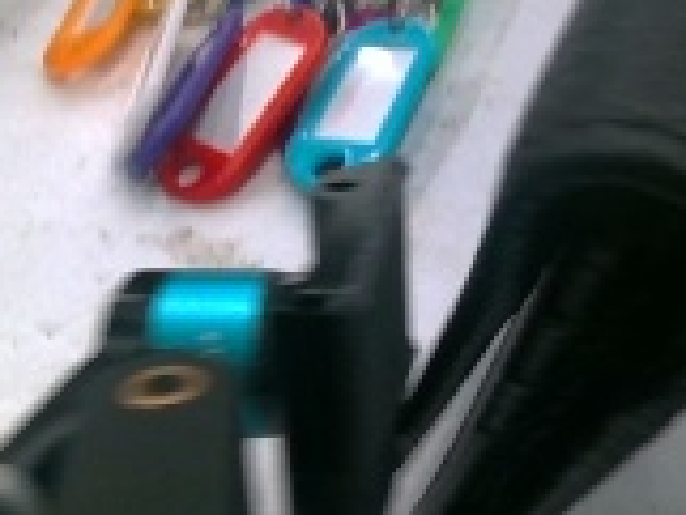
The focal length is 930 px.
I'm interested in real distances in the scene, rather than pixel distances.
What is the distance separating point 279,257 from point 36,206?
0.172 feet

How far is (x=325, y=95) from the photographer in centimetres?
19.1

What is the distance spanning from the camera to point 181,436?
6.8 centimetres

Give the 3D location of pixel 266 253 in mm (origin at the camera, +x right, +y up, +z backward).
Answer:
(-14, 1, -177)

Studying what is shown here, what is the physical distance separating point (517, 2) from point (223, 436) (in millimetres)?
174

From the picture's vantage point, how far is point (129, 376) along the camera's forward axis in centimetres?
7.4

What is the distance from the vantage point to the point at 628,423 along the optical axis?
8.7cm

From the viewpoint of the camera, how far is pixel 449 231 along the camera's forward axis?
0.174 metres

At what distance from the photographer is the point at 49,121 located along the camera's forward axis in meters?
0.211

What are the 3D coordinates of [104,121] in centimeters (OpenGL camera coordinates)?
(-5.0, 3.0, -20.9)

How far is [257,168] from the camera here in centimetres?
19.1

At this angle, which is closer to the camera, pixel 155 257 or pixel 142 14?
pixel 155 257

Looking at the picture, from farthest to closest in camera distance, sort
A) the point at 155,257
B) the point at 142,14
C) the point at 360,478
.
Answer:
the point at 142,14, the point at 155,257, the point at 360,478

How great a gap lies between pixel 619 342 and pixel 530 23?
0.473 ft

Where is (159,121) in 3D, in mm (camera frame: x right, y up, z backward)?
(-36, 28, -193)

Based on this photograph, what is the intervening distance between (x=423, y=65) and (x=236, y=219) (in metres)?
0.050

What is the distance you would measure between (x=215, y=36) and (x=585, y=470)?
0.138 metres

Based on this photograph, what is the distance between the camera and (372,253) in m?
0.087

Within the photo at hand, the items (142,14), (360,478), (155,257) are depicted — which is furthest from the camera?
(142,14)

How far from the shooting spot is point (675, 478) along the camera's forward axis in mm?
136

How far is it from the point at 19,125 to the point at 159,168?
39 millimetres
